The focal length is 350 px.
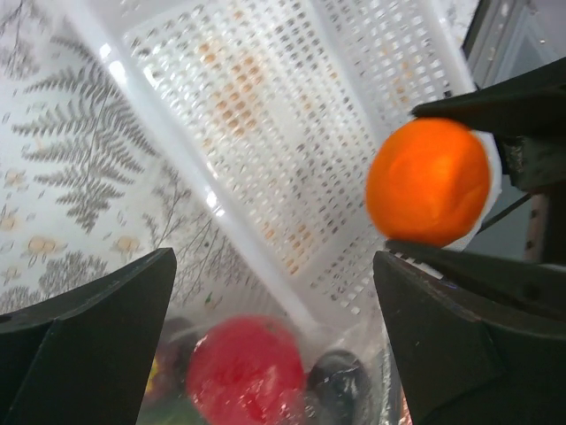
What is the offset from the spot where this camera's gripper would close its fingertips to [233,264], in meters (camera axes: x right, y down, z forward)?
(-0.039, 0.028, 0.179)

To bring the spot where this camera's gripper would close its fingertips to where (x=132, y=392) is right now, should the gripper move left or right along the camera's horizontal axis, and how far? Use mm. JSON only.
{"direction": "left", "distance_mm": 44}

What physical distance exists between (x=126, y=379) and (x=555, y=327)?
11.2 cm

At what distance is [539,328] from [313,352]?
18.8 cm

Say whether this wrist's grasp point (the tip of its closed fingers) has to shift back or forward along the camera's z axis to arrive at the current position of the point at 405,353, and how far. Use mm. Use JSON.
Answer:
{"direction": "back", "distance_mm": 36}

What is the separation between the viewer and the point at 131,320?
4.24 inches

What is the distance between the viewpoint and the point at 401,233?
8.43 inches

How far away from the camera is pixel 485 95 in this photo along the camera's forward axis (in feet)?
0.647

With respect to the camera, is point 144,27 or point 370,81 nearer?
point 144,27

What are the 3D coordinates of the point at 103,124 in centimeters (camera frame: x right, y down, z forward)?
(-13.5, -7.2, 27.0)

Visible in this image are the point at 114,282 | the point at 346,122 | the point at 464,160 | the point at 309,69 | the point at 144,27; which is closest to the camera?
the point at 114,282

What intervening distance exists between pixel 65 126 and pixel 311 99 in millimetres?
226

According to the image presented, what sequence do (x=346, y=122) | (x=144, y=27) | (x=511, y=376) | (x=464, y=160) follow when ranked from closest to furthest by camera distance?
(x=511, y=376) → (x=464, y=160) → (x=144, y=27) → (x=346, y=122)

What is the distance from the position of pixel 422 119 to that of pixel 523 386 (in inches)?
7.37

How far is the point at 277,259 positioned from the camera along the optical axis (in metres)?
0.350

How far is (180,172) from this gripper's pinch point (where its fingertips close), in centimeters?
8.5

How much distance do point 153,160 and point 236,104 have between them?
3.68 inches

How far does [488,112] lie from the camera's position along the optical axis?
0.205m

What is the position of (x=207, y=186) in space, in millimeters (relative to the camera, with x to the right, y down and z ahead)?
(-41, -17, 205)

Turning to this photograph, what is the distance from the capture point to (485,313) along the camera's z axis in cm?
8.1

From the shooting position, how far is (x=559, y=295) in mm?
153

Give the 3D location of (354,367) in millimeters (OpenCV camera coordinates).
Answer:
(53, 102, 233)

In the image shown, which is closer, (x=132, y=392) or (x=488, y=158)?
(x=132, y=392)

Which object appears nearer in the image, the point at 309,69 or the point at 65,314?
the point at 65,314

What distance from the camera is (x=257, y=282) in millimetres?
342

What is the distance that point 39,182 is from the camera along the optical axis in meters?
0.252

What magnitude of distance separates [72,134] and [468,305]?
0.919 feet
